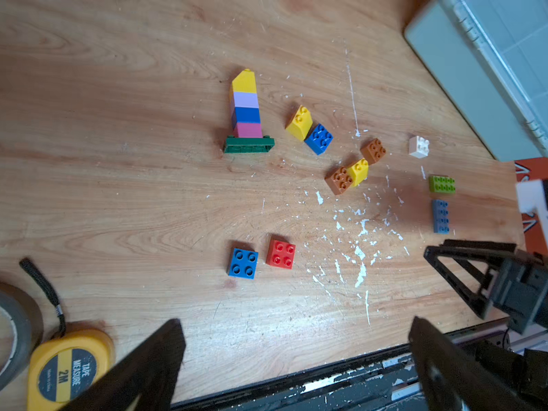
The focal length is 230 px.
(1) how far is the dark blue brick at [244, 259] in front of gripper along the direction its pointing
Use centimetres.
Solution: 16.1 centimeters
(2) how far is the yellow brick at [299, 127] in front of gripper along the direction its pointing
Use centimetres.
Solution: 28.1 centimeters
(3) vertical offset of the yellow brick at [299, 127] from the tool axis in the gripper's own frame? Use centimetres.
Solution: up: 2.4 centimeters
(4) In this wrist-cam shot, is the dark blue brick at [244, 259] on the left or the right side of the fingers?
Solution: left
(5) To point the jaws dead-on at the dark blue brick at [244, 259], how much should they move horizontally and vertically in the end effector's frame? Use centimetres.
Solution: left: 6.2 centimeters / down: 10.3 centimeters
